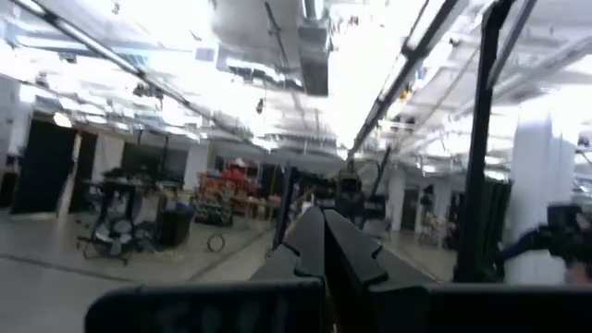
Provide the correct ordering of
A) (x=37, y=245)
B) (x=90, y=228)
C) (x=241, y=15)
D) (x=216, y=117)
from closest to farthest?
(x=241, y=15)
(x=37, y=245)
(x=90, y=228)
(x=216, y=117)

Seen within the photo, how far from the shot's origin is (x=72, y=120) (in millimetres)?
5106

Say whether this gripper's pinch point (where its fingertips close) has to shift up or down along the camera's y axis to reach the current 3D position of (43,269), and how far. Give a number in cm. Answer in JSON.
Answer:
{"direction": "down", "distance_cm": 103.5}

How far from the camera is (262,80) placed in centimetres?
431.1

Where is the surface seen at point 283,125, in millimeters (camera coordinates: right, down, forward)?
(-277, -810, 5547)

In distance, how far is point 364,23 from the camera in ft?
10.336

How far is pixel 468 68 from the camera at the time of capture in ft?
12.021

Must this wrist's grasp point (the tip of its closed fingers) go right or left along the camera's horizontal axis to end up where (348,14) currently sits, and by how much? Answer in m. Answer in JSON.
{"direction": "right", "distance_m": 0.503}

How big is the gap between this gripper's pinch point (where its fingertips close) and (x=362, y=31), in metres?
3.564

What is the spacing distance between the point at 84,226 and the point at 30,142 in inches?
56.35

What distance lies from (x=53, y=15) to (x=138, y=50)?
1245 mm

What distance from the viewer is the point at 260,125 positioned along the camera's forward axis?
5.503m

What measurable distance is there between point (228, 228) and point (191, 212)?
3.054 feet

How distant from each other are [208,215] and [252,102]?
217.2 cm

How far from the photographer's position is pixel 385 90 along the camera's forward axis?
4.120 m

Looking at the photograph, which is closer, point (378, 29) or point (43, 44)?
point (378, 29)

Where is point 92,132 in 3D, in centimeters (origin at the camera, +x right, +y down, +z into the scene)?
(-350.0, -62.1, 505.5)

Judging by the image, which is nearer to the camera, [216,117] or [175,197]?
[175,197]

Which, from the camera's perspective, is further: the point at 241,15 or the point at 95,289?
the point at 241,15

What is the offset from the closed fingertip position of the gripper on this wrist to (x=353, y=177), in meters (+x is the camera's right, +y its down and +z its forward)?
(0.139, 0.002, 0.701)

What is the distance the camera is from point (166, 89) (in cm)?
487.8

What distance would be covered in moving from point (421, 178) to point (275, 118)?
279.1 cm

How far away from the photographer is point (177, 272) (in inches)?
139.35

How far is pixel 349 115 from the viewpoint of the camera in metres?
5.081

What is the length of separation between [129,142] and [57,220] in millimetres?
1672

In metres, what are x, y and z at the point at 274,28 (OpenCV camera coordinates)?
(-0.281, -1.630, 3.451)

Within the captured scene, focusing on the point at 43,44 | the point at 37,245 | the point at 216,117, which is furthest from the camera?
the point at 216,117
